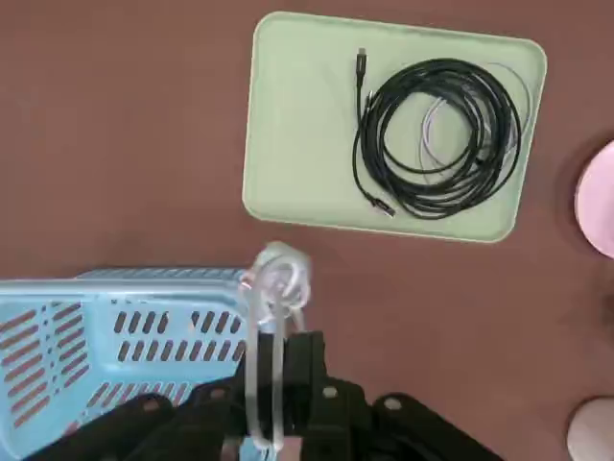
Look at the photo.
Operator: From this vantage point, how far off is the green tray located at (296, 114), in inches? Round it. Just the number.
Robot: 19
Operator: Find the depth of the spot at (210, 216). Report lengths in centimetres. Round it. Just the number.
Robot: 52
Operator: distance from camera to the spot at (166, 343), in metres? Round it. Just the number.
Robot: 0.56
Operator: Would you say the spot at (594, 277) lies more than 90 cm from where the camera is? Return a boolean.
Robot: False
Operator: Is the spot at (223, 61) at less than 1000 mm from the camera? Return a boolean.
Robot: True
